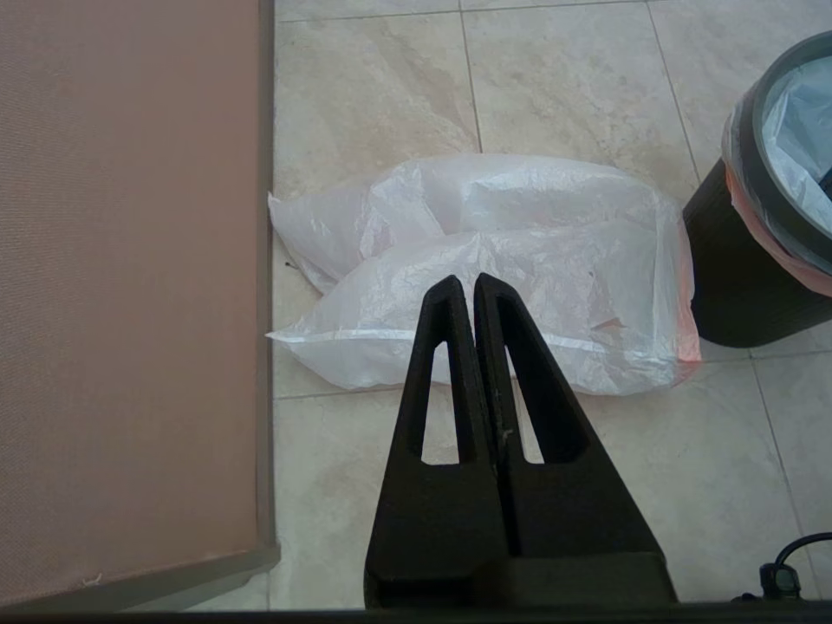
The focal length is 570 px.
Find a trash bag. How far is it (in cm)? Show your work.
Location: (555, 224)
Edge pixels: (301, 269), (692, 277)
Span in pixels = √((692 - 301)² + (277 - 269)²) = 391 px
Actual span ≈ 45.7 cm
Distance from the camera = focal length × actual span / span in pixels = 570 × 45.7 / 391 = 66.6 cm
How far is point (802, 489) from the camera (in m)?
0.672
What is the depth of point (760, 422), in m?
0.698
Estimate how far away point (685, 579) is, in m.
0.642
